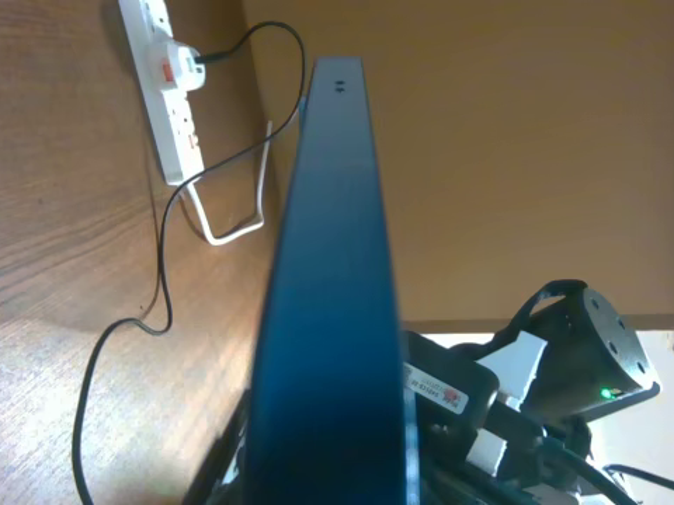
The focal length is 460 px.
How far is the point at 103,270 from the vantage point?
1.375 feet

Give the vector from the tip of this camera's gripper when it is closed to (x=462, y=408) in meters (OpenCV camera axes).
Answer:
(0.045, 0.022, 0.066)

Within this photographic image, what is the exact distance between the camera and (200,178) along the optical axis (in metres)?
0.613

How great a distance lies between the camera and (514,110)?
78.7 cm

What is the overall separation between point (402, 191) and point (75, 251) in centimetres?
60.7

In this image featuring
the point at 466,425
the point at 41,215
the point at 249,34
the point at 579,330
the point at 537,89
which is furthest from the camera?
the point at 249,34

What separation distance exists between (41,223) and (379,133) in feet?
2.010

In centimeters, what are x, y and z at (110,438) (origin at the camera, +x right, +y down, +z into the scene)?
(-20.3, 16.7, 40.8)

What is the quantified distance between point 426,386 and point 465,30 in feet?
2.476

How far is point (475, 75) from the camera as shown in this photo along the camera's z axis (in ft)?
2.562

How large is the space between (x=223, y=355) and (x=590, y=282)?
0.682 metres

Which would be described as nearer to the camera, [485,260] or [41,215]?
[41,215]

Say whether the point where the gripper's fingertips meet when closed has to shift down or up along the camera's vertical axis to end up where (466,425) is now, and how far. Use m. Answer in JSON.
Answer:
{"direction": "down", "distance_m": 0.025}

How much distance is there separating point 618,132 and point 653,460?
2.641 metres

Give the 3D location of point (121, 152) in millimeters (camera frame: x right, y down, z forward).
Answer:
(-217, -101, 459)

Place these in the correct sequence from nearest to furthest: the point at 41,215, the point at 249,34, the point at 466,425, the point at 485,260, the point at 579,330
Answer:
the point at 466,425 < the point at 579,330 < the point at 41,215 < the point at 249,34 < the point at 485,260

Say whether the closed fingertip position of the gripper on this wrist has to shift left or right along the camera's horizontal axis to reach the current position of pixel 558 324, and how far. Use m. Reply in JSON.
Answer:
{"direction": "right", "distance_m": 0.113}

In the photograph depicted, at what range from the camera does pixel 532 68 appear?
0.761m

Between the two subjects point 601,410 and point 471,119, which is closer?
point 601,410

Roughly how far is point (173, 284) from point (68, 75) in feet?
0.781

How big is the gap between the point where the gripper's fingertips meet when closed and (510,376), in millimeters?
107

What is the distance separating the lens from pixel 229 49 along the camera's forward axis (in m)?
0.749

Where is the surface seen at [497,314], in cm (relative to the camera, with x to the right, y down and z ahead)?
(32.4, 12.6, 91.4)

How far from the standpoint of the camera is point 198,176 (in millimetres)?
563

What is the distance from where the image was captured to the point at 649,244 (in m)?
0.814

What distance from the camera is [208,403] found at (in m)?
0.584

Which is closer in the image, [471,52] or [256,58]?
[471,52]
